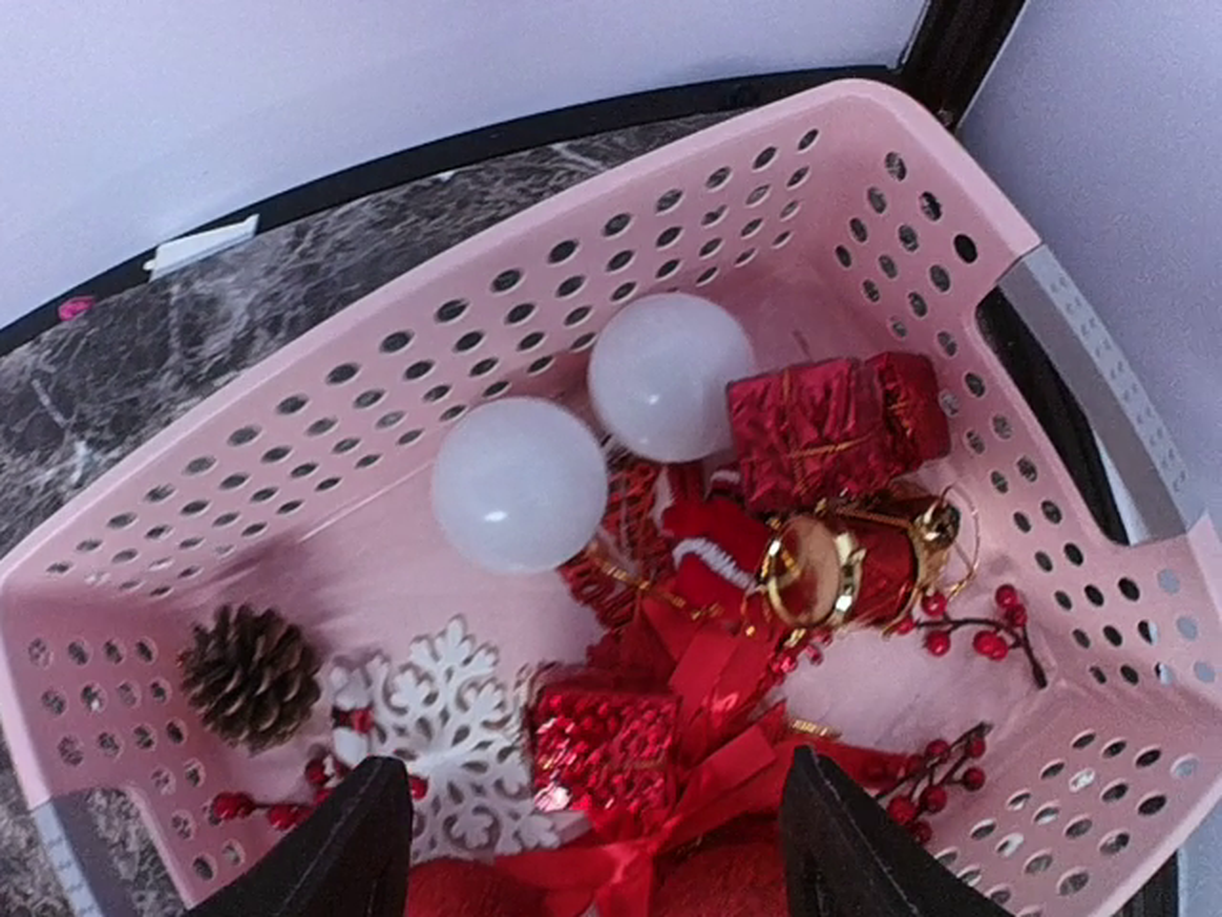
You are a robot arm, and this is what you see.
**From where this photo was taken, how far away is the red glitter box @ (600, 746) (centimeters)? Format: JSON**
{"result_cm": 14.7}

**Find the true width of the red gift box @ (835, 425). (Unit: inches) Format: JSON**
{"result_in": 1.4}

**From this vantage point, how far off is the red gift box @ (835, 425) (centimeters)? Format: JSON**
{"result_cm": 14.7}

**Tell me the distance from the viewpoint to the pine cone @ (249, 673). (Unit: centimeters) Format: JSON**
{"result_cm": 16.2}

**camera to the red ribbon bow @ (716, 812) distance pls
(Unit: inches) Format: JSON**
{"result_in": 6.4}

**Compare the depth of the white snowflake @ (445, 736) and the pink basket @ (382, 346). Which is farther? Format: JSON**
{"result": "white snowflake"}

